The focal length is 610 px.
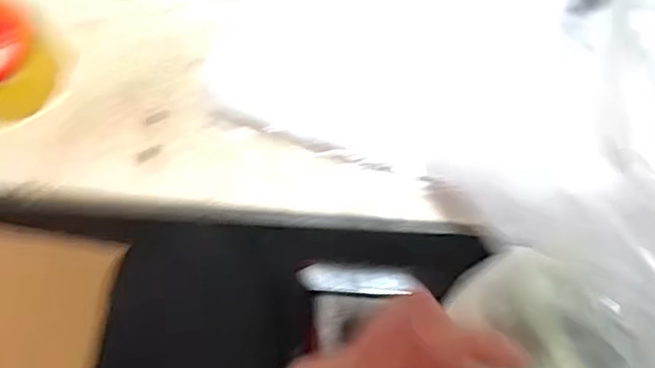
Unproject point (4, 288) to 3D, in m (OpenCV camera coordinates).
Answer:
(-0.217, 0.069, 0.456)

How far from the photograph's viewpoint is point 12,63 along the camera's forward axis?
502 millimetres

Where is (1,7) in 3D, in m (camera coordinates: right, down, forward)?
(-0.260, -0.145, 0.511)

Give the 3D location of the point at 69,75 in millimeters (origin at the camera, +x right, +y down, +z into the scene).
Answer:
(-213, -94, 533)

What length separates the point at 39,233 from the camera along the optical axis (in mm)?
485

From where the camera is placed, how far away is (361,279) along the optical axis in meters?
0.933

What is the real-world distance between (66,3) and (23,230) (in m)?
0.201

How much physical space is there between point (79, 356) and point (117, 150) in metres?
0.155

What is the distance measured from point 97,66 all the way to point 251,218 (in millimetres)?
187

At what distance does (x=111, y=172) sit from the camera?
1.673 ft

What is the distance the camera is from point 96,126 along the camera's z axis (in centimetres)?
52.2

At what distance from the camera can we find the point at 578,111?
0.445 meters

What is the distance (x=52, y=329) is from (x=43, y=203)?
97 millimetres

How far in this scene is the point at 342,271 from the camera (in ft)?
3.078

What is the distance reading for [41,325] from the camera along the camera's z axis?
46.0cm

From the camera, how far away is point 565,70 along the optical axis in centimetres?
44.8
